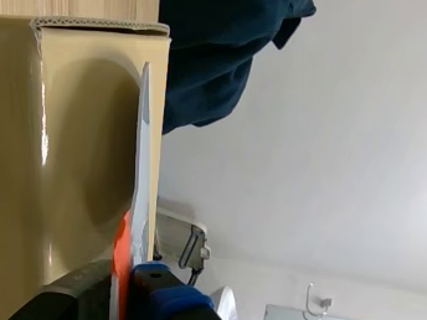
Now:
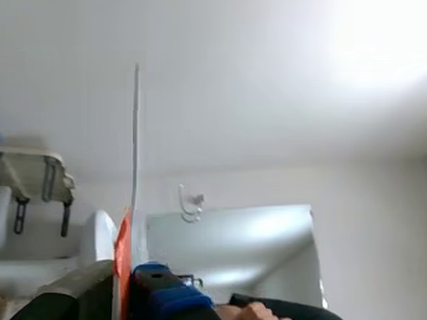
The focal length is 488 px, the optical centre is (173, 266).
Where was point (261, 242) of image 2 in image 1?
out of view
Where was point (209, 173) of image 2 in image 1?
[343, 278]
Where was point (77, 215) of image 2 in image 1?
[205, 285]
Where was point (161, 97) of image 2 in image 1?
[321, 199]
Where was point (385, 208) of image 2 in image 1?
out of view
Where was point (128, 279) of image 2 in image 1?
on the gripper
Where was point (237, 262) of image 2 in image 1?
out of view
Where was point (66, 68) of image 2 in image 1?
[239, 154]
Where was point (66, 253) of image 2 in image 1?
hidden
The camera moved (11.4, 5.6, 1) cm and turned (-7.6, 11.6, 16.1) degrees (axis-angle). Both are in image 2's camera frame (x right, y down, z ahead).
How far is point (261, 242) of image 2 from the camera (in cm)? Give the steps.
In image 1: out of view, so can't triangulate
Depth ~ 293.6 cm
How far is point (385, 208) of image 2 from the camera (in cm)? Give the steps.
In image 1: out of view, so can't triangulate
Depth ~ 259.7 cm
